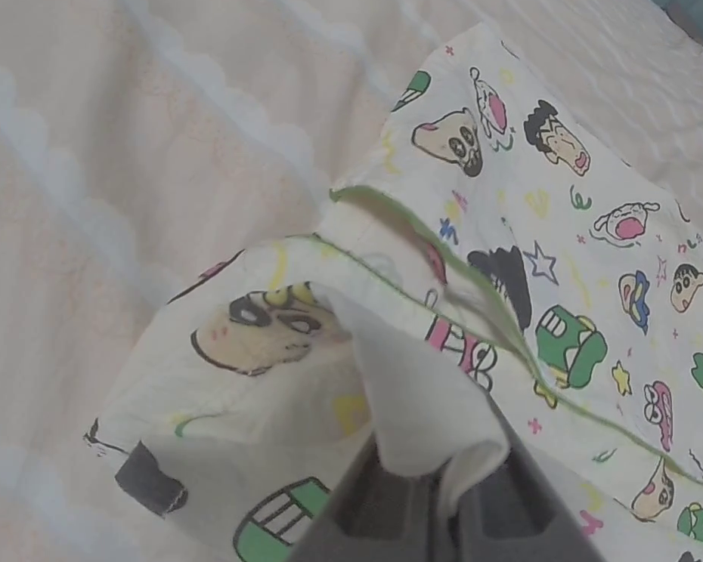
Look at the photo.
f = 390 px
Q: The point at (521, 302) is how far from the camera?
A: ~17.7 cm
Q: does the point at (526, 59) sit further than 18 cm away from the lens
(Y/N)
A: Y
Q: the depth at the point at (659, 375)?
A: ~22.2 cm
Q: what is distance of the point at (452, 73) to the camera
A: ~21.3 cm
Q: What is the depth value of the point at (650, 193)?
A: ~23.8 cm
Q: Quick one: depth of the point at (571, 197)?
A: ~23.4 cm
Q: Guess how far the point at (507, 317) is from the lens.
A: ~17.1 cm
